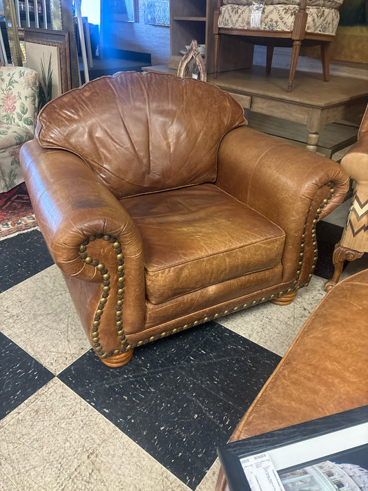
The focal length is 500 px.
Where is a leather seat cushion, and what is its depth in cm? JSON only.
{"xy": [200, 239], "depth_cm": 176.8}
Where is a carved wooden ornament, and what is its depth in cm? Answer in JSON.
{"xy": [188, 60], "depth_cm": 258.5}
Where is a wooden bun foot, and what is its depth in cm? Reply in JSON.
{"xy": [118, 359], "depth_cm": 177.9}
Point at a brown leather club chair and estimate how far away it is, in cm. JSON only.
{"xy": [170, 207], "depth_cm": 200.7}
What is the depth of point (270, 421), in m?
1.229
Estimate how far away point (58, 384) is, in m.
1.737
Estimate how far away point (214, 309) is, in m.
1.864
